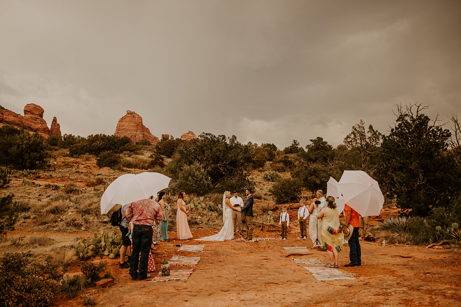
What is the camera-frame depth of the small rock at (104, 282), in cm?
557.8
